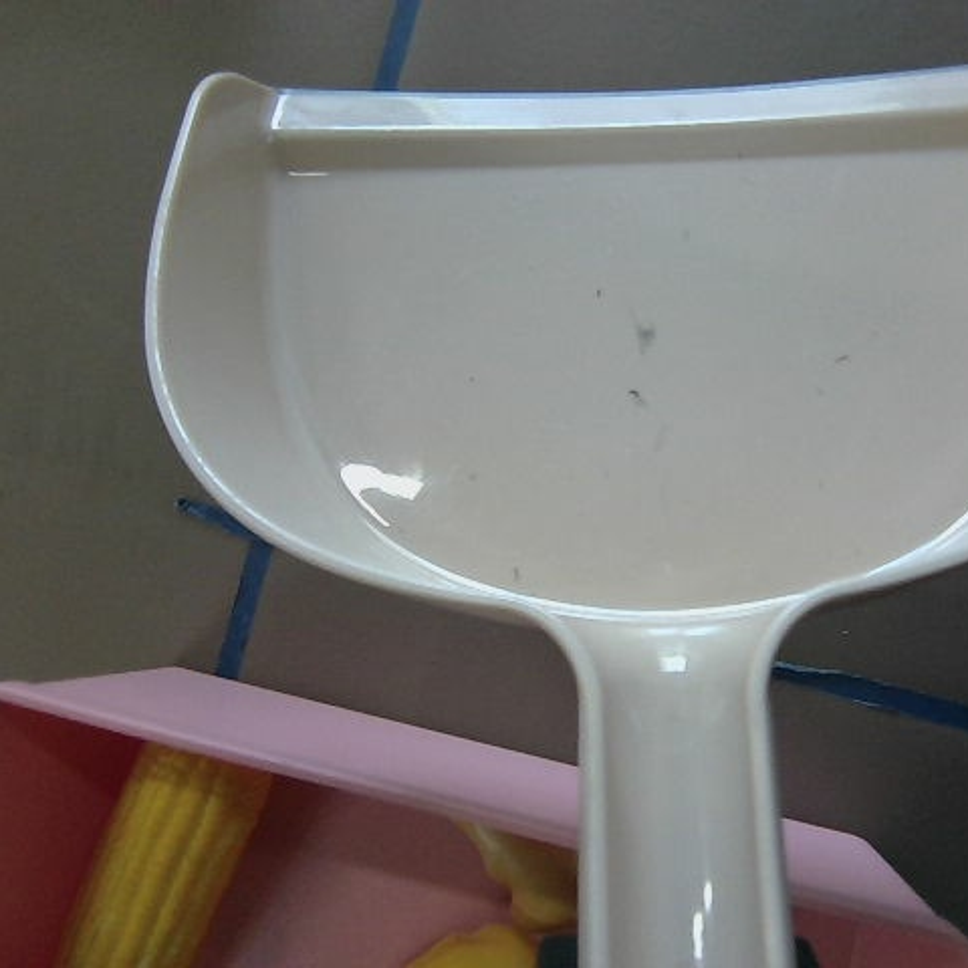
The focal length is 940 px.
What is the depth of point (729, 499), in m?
0.21
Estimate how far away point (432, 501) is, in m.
0.21
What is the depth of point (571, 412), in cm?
21.8
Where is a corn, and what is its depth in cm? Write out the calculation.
Position in the image: (190, 807)
Edges: (100, 844), (220, 894)
Span in the image = sqrt((220 - 100)^2 + (894 - 844)^2) = 130 px
Actual span ≈ 4.6 cm
Depth = focal length * actual span / span in the image = 940 * 4.6 / 130 = 33.3 cm
